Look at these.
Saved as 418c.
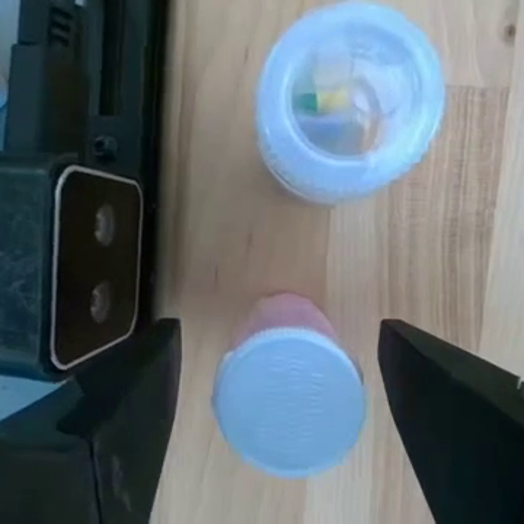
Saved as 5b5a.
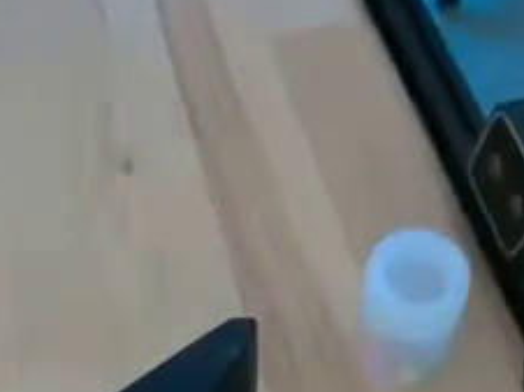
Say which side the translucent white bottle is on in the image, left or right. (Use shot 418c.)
right
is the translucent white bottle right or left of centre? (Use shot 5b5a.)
right
